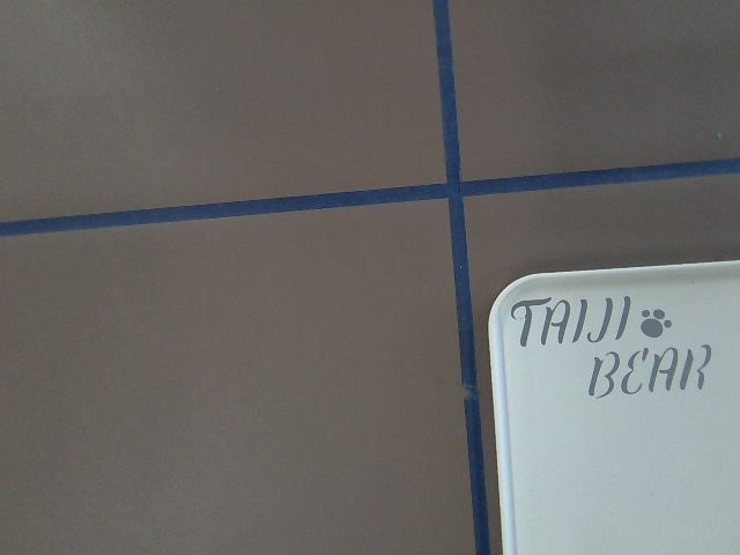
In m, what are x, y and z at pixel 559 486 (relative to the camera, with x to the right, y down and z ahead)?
(0.126, 0.138, 0.360)

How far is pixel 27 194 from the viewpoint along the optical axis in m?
0.374

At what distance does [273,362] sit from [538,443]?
0.187m

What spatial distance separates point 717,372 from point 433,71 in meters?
0.275

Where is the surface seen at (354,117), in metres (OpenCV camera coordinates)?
(-0.011, -0.110, 0.363)

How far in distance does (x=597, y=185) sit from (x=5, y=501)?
467 mm

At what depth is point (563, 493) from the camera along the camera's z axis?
0.360 meters

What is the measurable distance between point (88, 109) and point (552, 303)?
1.127ft

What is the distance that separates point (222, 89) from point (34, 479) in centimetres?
30.5

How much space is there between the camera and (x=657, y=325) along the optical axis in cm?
35.6

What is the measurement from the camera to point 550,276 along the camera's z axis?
0.352 m

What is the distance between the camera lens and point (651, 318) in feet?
1.167

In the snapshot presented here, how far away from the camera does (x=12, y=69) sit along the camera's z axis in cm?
37.3

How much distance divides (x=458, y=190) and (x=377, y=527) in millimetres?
237

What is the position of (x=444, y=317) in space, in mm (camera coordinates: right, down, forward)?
(50, 25, 364)

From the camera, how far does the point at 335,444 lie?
369mm

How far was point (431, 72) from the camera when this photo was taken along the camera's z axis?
1.181ft

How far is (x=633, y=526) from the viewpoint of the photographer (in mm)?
359
